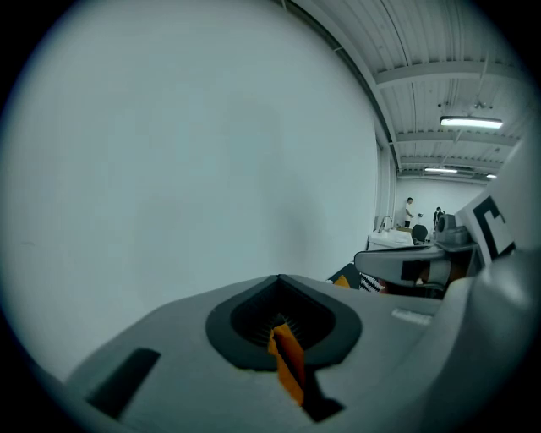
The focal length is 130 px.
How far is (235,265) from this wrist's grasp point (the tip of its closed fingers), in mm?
312

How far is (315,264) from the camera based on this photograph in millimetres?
632

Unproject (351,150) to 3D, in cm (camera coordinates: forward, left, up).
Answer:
(75.2, -55.7, 46.1)

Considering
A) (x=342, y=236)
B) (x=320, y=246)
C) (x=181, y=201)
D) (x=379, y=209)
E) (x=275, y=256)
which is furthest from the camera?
(x=379, y=209)

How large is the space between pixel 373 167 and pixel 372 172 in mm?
72

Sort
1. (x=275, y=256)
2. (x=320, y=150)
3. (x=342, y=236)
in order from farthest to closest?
1. (x=342, y=236)
2. (x=320, y=150)
3. (x=275, y=256)

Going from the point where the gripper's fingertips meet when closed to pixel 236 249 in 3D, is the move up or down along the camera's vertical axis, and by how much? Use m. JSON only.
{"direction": "down", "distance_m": 0.048}

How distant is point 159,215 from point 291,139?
49.1 centimetres

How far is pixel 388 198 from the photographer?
6.971ft

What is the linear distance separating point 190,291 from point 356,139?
131.0cm

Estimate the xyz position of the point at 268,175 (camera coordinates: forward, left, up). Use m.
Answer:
(0.408, 0.010, 0.133)

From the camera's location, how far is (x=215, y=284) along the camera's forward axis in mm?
346

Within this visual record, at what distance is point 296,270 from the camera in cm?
54.7

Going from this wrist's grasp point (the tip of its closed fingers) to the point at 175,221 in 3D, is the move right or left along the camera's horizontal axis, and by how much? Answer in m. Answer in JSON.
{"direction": "left", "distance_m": 0.245}

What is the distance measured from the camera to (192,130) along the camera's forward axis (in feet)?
0.86

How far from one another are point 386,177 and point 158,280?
343.5 centimetres

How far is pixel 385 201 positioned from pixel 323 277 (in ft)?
8.72

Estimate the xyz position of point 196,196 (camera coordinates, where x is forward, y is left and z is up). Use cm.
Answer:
(29.6, 19.0, 4.9)

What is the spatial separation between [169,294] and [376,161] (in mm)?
1989

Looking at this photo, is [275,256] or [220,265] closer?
[220,265]

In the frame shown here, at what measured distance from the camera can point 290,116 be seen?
429 mm

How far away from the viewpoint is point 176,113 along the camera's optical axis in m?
0.23

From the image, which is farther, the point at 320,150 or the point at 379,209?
the point at 379,209

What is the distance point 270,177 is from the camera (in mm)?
414

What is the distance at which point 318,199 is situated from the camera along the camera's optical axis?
1.879ft

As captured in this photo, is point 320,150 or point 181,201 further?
point 320,150

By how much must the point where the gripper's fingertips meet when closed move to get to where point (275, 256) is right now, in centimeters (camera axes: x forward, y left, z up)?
(35.6, -0.6, -10.0)
